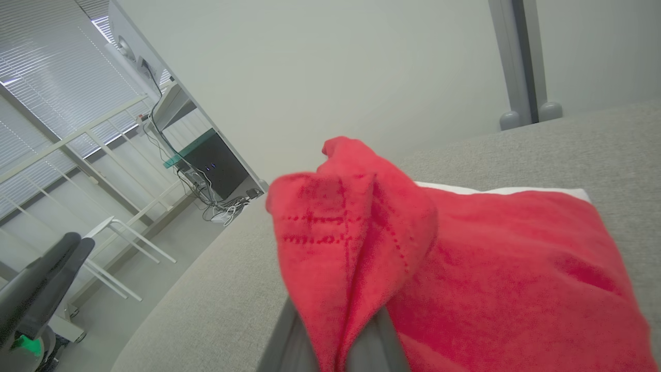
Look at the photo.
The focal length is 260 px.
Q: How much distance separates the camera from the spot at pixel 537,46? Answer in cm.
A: 46.2 cm.
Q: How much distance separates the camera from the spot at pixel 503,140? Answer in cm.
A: 29.7 cm.
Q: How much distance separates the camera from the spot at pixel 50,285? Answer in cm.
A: 18.6 cm.
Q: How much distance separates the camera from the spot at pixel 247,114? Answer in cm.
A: 93.9 cm.
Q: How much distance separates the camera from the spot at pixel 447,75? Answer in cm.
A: 56.8 cm.
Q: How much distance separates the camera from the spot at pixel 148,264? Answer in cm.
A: 210.5 cm.
